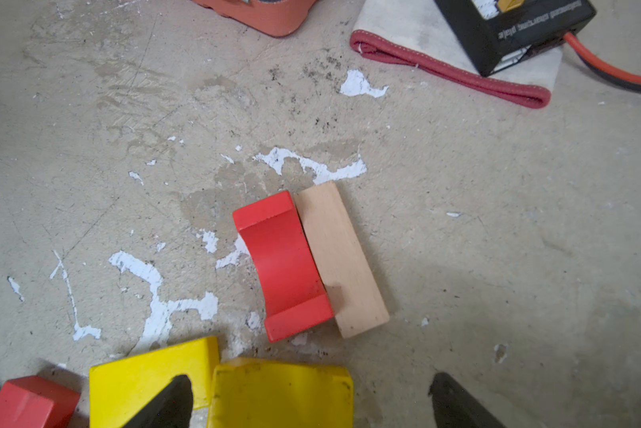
If you slide a card upward over the picture from the bottom, which of the yellow arch located at (x=280, y=407) or the red arch located at (x=282, y=265) disappears sooner? Answer: the yellow arch
If you index the photo as a matrix with rows counted from the top, does the tan block located at (x=341, y=261) sit in a later row than the yellow arch located at (x=280, y=407)? Answer: no
